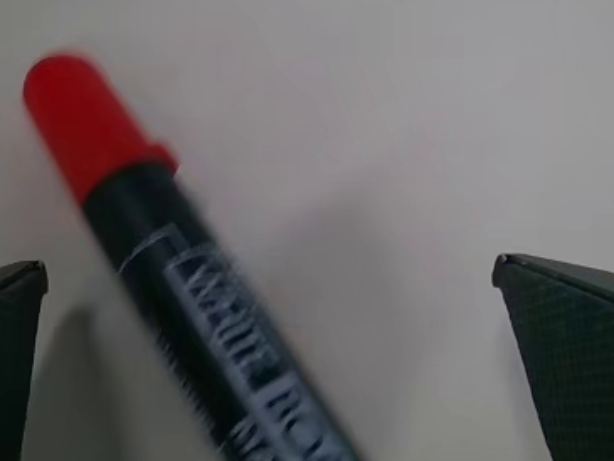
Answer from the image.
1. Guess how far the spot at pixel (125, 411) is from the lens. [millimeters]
99 mm
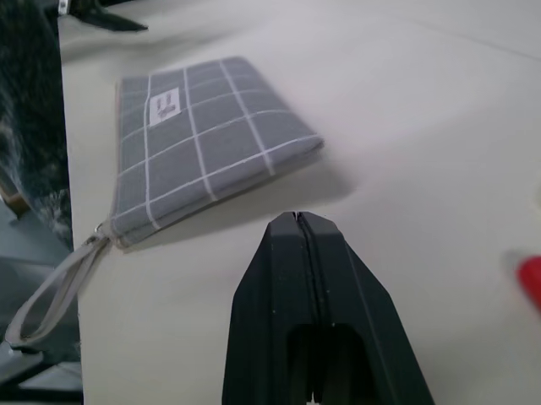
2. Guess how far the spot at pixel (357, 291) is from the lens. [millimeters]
62 mm
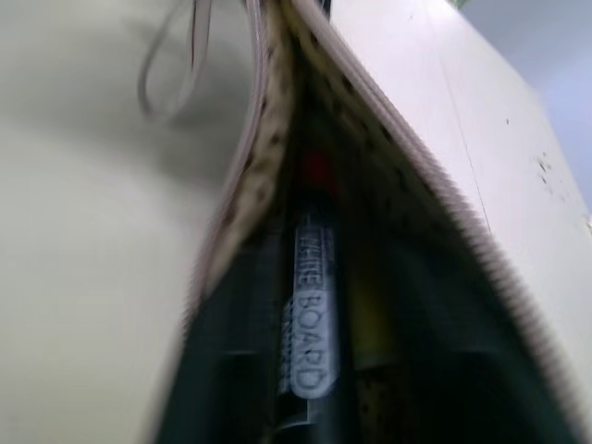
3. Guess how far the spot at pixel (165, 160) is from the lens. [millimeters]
142 mm
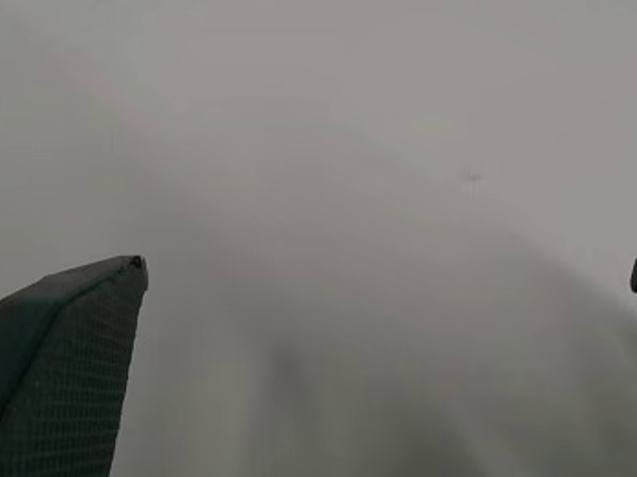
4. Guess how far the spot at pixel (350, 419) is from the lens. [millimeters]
120 mm
